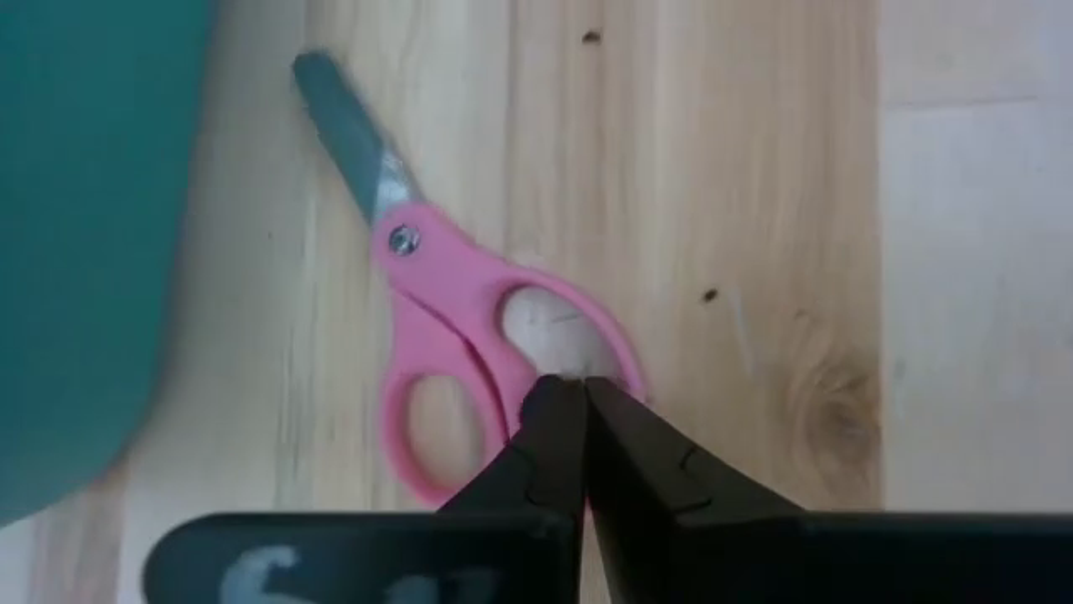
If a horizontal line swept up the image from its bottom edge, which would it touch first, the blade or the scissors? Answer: the scissors
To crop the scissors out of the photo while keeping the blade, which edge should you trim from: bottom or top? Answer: bottom
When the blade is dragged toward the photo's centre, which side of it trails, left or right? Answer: left
